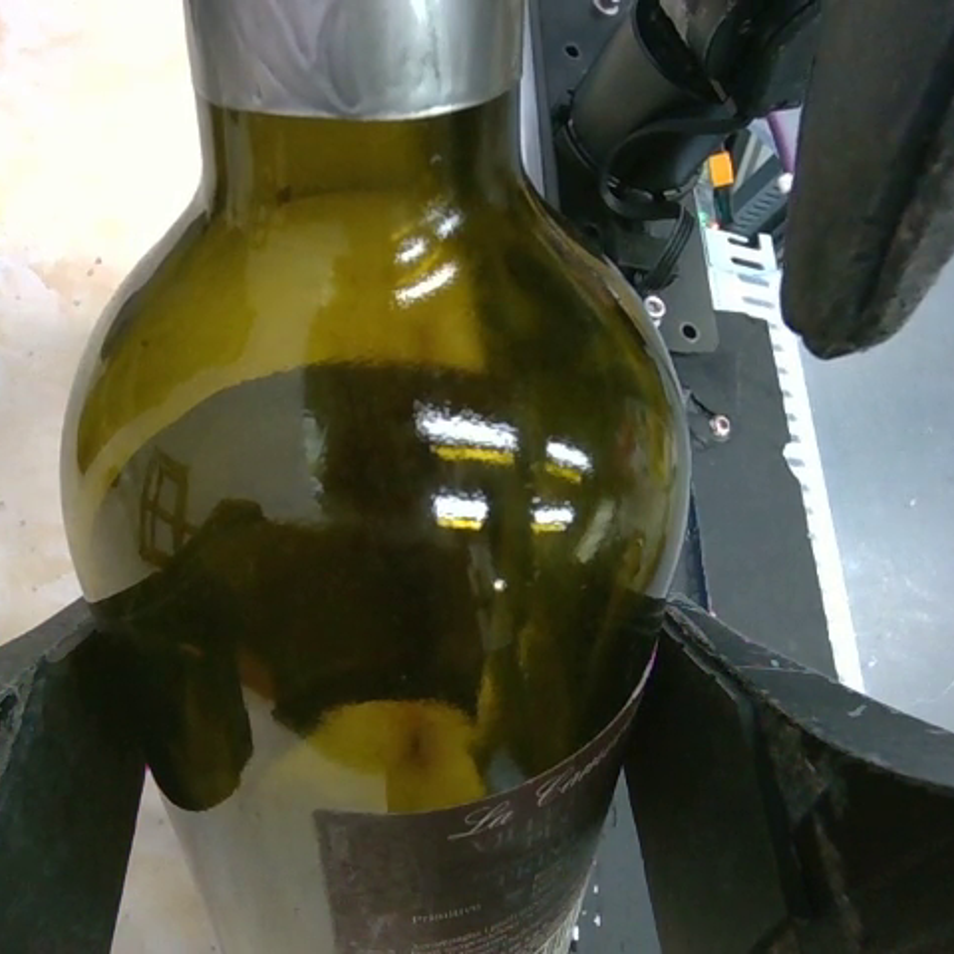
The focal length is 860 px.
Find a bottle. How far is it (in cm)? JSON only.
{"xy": [374, 446], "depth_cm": 7.6}
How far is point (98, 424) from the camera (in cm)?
8.9
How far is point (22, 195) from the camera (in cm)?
28.8
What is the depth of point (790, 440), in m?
0.351
